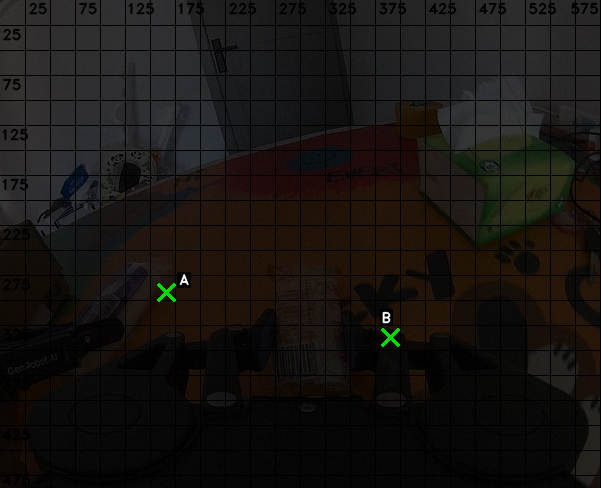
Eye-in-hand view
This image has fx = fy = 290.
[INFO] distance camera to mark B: 9.1 centimeters.
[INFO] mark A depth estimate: 22.8 centimeters.
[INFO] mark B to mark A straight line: 20.0 centimeters.
